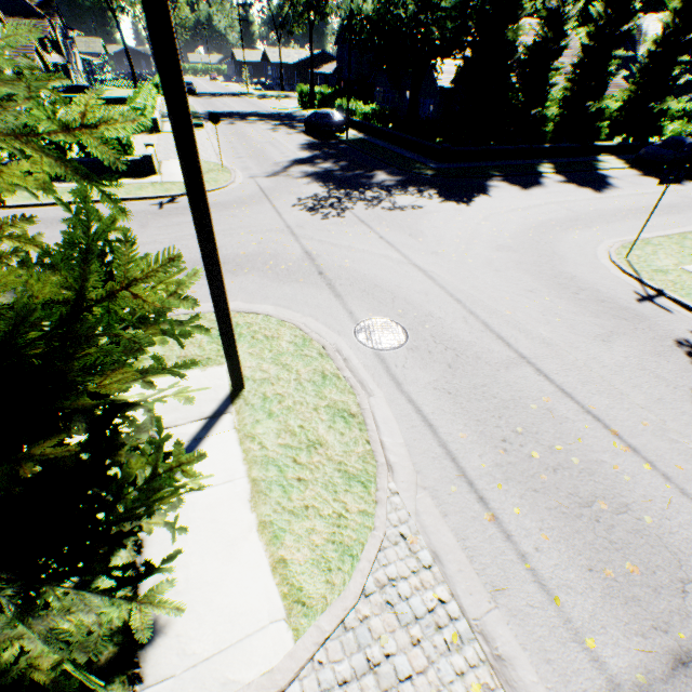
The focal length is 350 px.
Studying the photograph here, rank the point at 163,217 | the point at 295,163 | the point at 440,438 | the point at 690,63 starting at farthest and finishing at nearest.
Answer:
the point at 690,63 → the point at 295,163 → the point at 163,217 → the point at 440,438

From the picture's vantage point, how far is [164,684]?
301 cm

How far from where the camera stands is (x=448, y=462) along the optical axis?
16.1ft

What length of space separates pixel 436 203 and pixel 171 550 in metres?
14.7

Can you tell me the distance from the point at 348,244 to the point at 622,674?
10.1 metres

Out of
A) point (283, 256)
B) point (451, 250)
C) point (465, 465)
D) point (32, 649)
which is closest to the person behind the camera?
point (32, 649)

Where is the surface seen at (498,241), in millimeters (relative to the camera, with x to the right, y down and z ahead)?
(5092, -3473, 11516)

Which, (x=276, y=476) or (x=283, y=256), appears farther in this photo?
(x=283, y=256)

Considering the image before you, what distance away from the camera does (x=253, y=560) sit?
3.78 metres

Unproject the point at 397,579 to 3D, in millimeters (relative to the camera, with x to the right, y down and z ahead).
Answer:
(557, 2525, 3750)

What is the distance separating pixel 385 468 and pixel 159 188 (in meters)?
15.1

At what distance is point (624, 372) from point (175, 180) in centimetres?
1758

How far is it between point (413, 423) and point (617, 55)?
30.0 metres

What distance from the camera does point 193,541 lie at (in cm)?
391

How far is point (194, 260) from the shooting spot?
9.59 m

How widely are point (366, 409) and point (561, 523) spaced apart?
292cm

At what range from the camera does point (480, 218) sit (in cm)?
1324

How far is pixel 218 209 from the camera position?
42.3ft

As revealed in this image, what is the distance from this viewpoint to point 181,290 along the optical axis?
122 inches

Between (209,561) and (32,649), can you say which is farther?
(209,561)

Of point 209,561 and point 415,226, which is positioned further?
point 415,226

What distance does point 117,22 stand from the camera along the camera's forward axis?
176 ft

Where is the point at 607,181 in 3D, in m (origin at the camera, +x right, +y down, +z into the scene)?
(14.49, -9.15, 19.20)
